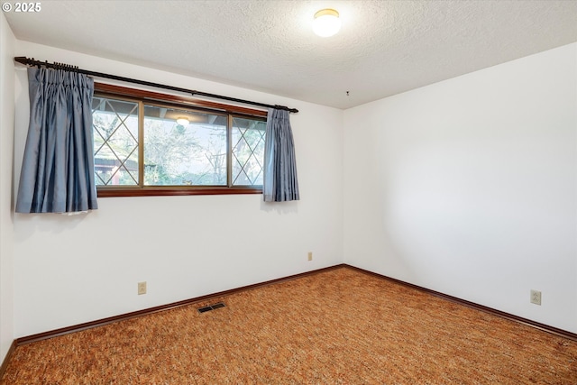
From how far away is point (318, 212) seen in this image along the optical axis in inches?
159

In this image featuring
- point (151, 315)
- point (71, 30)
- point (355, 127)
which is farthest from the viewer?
point (355, 127)

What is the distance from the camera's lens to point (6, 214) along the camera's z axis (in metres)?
2.00

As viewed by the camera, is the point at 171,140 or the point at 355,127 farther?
the point at 355,127

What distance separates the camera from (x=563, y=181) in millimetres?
2328

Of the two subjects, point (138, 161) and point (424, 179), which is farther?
point (424, 179)

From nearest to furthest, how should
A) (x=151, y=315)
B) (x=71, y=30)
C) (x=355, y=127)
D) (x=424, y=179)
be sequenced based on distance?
(x=71, y=30), (x=151, y=315), (x=424, y=179), (x=355, y=127)

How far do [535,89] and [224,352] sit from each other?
3.40 m

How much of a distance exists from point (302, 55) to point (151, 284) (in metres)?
2.58

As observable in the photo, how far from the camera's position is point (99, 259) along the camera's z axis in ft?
8.11

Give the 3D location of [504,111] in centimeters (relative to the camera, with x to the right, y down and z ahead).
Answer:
(204, -77, 264)

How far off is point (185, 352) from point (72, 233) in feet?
4.55

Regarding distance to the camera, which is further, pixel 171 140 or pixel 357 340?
pixel 171 140

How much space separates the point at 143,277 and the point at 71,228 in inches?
29.5

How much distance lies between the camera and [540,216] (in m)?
2.45

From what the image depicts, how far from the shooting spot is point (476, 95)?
2.82 metres

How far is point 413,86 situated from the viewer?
3254 mm

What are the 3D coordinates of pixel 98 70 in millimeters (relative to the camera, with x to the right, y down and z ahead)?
(-1680, -1077, 2473)

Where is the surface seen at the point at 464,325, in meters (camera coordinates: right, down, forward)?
(1.57, 1.18, 2.49)

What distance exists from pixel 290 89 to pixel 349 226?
2174mm

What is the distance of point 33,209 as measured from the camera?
213cm

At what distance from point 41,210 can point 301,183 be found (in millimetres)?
2706

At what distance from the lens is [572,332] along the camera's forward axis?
2281mm
